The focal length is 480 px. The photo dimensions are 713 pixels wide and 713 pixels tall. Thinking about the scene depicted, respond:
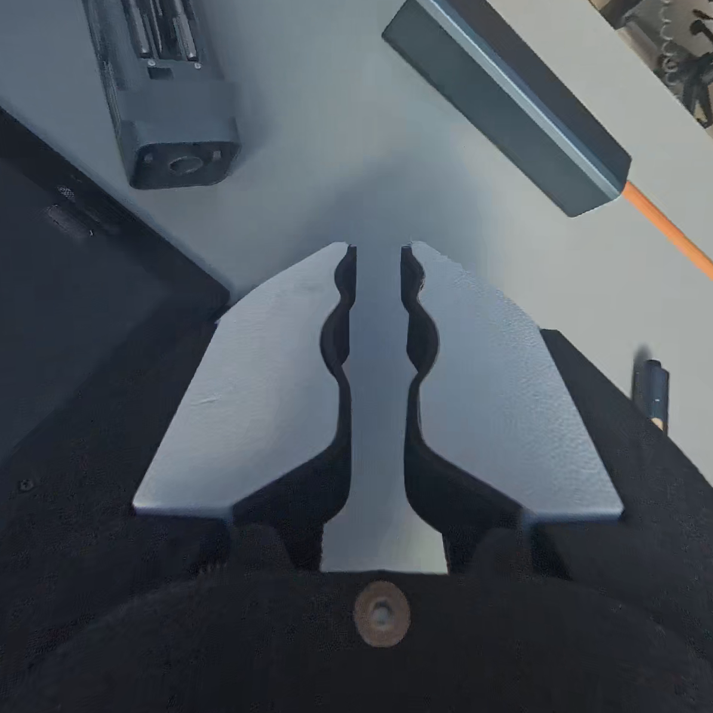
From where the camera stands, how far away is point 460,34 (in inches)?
9.52

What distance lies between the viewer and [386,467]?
23.4 centimetres

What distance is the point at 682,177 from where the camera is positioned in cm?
41.4

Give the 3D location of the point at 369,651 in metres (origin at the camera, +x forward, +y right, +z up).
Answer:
(0.052, 0.002, -0.028)

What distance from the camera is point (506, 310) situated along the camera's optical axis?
0.323 feet

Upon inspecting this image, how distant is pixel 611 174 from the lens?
282 mm

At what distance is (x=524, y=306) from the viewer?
0.958ft

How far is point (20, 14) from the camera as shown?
18.1 cm

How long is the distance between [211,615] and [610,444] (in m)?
0.058

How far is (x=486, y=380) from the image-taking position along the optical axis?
0.084 meters

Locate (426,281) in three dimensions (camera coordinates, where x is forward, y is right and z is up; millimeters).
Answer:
(106, 16, 18)

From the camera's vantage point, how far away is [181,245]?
0.660ft

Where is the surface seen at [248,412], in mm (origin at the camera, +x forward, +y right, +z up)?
(80, -17, -8)
